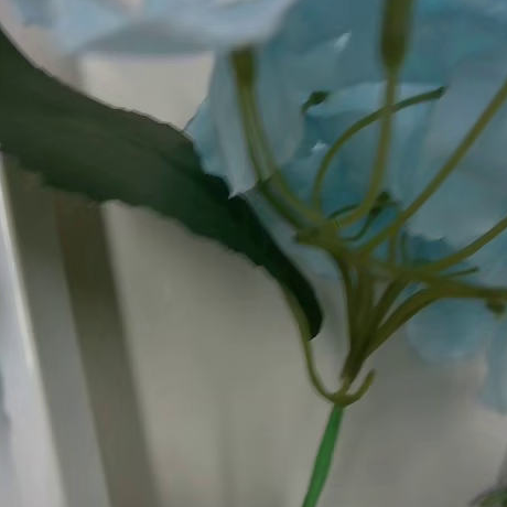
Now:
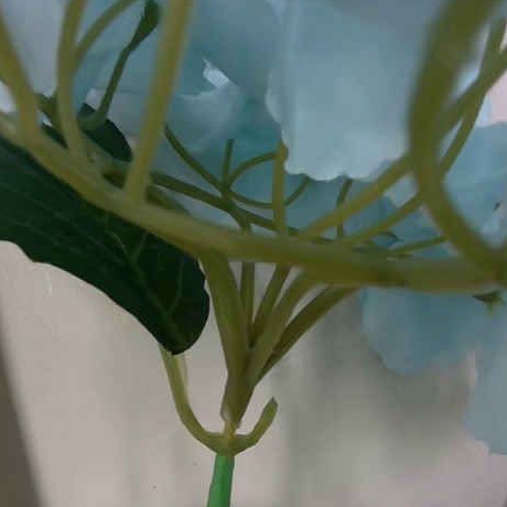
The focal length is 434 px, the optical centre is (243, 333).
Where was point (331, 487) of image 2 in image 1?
[377, 448]
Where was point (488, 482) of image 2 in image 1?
[491, 444]
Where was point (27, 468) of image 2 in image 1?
[141, 433]
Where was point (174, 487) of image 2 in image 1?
[258, 448]
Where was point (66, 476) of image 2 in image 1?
[173, 439]
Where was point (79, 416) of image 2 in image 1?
[186, 392]
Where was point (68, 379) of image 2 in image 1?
[179, 363]
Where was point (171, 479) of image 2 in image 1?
[256, 442]
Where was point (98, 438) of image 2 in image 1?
[200, 409]
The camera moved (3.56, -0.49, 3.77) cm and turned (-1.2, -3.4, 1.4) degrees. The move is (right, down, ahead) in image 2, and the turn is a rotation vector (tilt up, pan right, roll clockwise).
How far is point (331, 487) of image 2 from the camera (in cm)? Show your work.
Same point in image 1: (377, 448)
Lens distortion: small
Corrected for the turn = (377, 448) rotated by (1.2, 3.4, -1.4) degrees = (408, 437)
Disparity in x = 408 - 331 = 77 px
Pixels from centre = 408 - 243 = 165 px
Depth = (focal length * move right - pixels from centre * move ahead) / disparity = (434 * 3.56 - 165 * 3.77) / 77 = (1545.04 - 622.05) / 77 = 922.99 / 77 = 12.0 cm
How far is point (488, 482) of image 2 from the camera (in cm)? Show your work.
Same point in image 1: (491, 444)
Lens distortion: small
Corrected for the turn = (491, 444) rotated by (1.2, 3.4, -1.4) degrees = (528, 432)
Disparity in y = 432 - 482 = -50 px
Pixels from centre = 432 - 333 = 99 px
Depth = (focal length * move down - pixels from centre * move ahead) / disparity = (434 * (-0.49) - 99 * 3.77) / (-50) = (-212.66 - 373.23) / (-50) = -585.89 / (-50) = 11.7 cm
